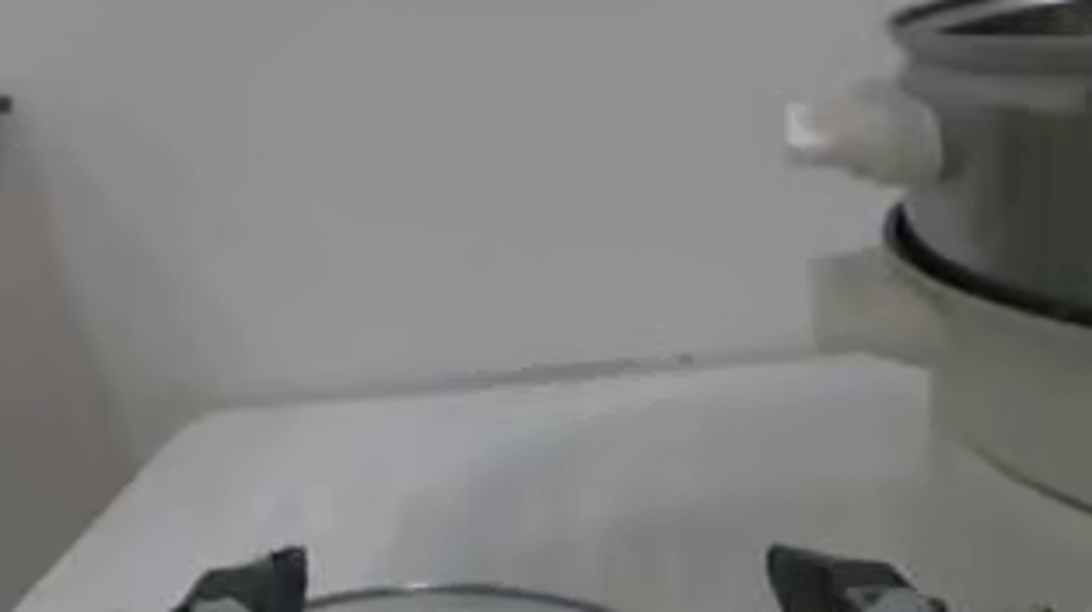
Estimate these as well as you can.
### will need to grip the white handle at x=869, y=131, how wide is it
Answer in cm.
4.5 centimeters

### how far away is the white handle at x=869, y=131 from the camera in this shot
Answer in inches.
13.5 inches

